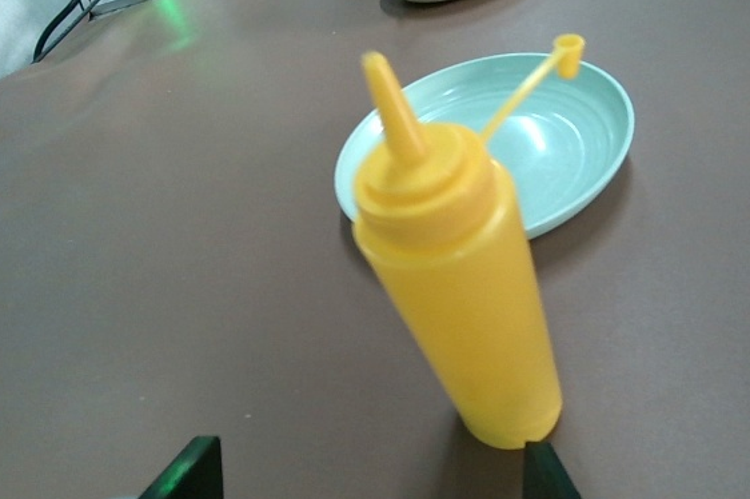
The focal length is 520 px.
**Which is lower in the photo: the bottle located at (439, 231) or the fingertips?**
The fingertips

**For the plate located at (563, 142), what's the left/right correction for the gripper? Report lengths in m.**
Right: 0.114 m

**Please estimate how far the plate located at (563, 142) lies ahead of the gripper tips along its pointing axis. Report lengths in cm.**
Approx. 19.3 cm

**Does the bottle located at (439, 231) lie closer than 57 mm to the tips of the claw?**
No

